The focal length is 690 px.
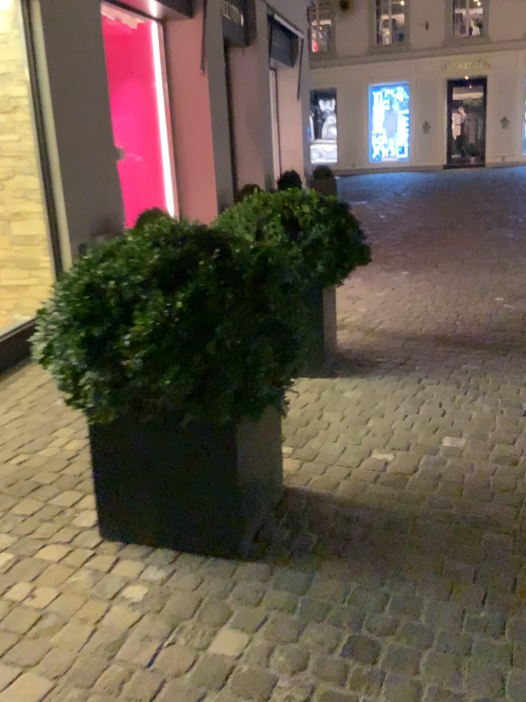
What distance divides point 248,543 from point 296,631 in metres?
0.39

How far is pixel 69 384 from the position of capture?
1.95 metres

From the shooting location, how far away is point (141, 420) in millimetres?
2073

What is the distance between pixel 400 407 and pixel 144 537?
1.53 meters

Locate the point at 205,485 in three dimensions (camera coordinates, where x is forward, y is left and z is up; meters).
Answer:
(2.09, 0.17, -0.40)

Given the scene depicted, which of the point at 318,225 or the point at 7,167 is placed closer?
the point at 318,225

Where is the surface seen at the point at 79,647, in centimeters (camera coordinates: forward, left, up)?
(183, 47, -76)

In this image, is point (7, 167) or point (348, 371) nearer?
point (348, 371)

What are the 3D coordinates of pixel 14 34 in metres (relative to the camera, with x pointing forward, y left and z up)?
(4.34, 1.58, 2.01)

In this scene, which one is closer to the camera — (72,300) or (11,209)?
(72,300)

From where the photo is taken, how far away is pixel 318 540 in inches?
89.0

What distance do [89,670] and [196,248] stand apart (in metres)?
1.16

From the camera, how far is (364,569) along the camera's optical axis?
6.94 ft

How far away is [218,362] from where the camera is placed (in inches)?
73.6

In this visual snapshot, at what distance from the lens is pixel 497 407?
3249 millimetres

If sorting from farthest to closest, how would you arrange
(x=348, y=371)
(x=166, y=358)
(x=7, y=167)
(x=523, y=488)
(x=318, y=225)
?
(x=7, y=167) > (x=348, y=371) > (x=318, y=225) > (x=523, y=488) > (x=166, y=358)

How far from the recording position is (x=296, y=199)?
3635 mm

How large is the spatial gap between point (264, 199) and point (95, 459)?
186 centimetres

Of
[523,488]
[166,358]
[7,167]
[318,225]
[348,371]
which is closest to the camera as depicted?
[166,358]

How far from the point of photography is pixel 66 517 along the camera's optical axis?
243cm

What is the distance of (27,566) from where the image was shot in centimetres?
218

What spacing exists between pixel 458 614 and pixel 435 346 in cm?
242

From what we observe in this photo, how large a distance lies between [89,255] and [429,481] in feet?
4.83
